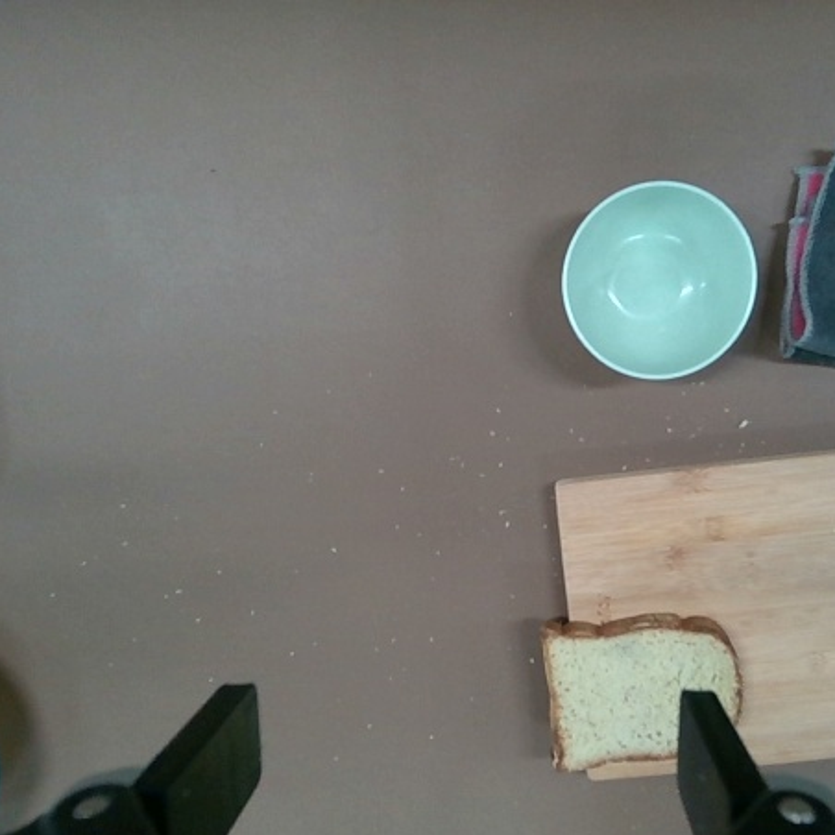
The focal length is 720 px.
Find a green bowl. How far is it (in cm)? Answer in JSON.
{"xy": [660, 281], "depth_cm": 47.7}
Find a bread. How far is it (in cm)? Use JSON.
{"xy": [638, 691], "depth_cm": 51.8}
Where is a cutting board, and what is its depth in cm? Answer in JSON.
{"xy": [738, 555], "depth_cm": 51.5}
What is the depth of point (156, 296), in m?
0.506
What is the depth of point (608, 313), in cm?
47.9
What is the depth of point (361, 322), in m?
0.506
